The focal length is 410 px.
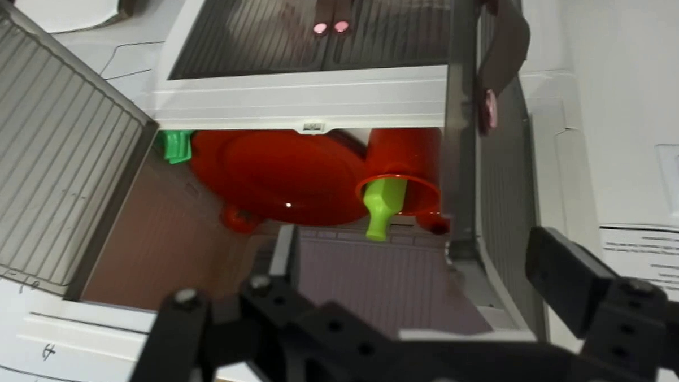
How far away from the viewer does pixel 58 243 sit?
1.283ft

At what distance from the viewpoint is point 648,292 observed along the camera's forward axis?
4.49 inches

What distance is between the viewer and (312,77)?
440 millimetres

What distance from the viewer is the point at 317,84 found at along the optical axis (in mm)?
432

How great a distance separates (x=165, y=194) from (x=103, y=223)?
0.425 ft

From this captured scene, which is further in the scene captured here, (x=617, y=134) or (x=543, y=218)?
(x=617, y=134)

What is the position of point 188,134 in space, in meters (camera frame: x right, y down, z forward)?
(-0.182, -0.068, 0.499)

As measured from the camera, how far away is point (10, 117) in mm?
356

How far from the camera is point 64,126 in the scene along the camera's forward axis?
1.286ft

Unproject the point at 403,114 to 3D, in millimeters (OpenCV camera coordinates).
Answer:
(59, -71, 385)

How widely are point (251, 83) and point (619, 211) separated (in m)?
0.530

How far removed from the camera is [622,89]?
27.34 inches

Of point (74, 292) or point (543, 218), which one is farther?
point (74, 292)

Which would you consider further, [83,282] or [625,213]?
[625,213]

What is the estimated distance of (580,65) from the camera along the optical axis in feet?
2.427

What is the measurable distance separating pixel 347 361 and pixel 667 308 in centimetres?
9.2

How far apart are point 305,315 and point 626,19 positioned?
917mm

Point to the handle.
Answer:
(505, 47)
